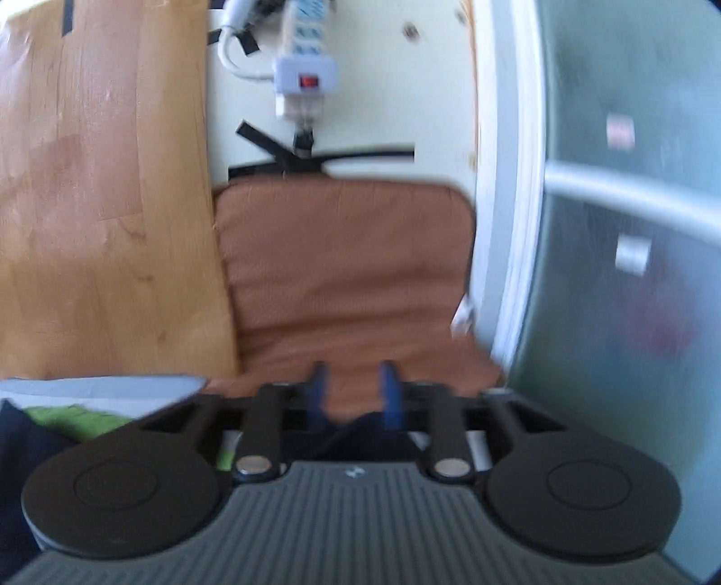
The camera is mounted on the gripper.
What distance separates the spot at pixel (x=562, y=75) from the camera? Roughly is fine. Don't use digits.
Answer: Twenty-five centimetres.
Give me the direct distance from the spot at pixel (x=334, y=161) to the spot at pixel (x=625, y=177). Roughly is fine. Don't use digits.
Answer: Thirty centimetres.
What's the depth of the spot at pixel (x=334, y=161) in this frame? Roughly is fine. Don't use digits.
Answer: Thirty-five centimetres.
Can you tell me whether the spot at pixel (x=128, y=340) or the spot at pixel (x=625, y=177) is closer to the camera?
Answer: The spot at pixel (x=625, y=177).
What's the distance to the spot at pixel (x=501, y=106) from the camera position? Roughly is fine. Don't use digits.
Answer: Thirty-three centimetres.
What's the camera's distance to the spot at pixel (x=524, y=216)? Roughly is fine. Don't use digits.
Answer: Thirty-five centimetres.
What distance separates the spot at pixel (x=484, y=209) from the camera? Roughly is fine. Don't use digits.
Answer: Thirty-nine centimetres.
